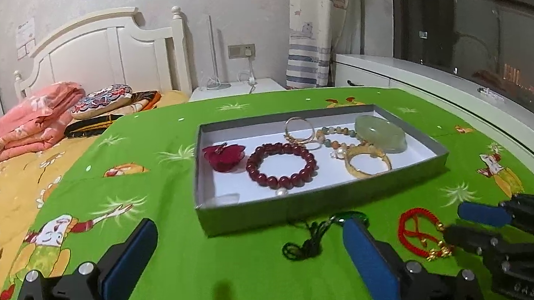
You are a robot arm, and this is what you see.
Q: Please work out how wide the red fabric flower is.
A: Around 0.040 meters.
